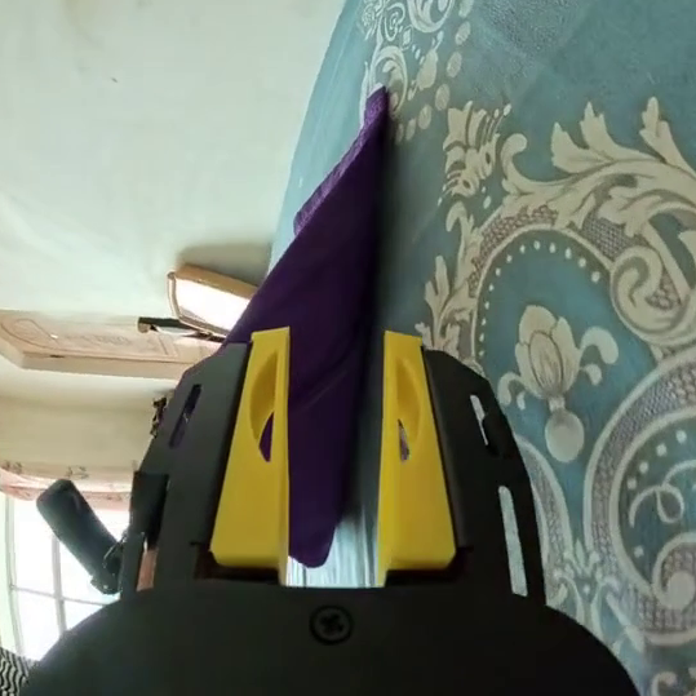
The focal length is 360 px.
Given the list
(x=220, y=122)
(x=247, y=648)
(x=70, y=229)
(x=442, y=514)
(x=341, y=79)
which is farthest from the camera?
(x=70, y=229)

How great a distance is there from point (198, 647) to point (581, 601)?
5.59 inches

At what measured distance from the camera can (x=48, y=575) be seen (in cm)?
275.2

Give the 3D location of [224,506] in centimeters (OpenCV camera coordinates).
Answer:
(-2.5, 3.2, 6.6)

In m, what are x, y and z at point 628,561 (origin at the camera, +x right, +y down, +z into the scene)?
(0.098, 0.073, 0.090)

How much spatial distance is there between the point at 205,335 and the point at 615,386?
194.4cm

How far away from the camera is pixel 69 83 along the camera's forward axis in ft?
1.714

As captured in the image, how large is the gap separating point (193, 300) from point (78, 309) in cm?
72.7

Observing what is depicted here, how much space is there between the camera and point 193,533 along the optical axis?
6.1 centimetres

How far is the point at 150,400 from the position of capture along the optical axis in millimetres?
3110

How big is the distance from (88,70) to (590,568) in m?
1.024

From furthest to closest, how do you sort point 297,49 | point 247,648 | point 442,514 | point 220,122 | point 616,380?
1. point 220,122
2. point 297,49
3. point 616,380
4. point 442,514
5. point 247,648

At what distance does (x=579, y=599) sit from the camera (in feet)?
0.345

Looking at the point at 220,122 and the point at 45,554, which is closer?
the point at 220,122

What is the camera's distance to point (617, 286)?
10.8 centimetres

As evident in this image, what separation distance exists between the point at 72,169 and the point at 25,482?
3821mm

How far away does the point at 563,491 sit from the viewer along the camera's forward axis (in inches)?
4.94

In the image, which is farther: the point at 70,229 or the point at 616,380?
the point at 70,229

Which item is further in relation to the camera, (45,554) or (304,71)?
(45,554)

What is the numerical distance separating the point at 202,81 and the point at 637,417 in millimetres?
884

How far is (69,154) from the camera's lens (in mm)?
705

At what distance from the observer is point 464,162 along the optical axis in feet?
0.660

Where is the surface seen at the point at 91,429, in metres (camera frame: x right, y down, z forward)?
(-2.706, 0.865, 3.184)
